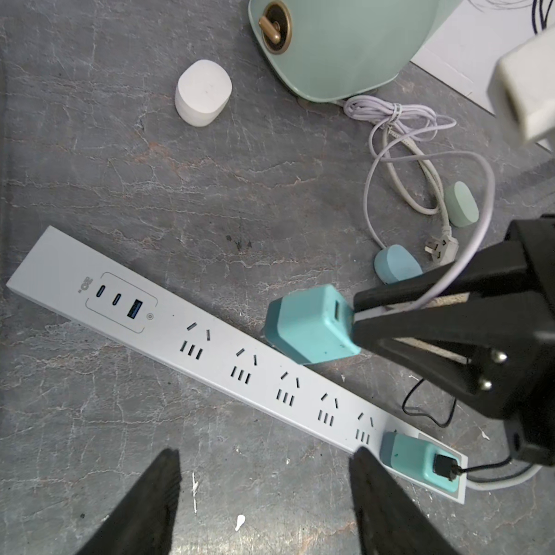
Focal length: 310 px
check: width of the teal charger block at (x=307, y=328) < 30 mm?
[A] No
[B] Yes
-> [A]
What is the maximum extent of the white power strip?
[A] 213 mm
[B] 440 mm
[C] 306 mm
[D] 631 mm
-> [C]
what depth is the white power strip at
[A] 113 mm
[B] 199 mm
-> [B]
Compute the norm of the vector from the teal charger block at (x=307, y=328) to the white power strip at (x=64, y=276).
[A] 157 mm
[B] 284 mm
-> [A]
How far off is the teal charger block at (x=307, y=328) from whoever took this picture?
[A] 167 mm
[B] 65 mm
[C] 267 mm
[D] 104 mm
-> [A]
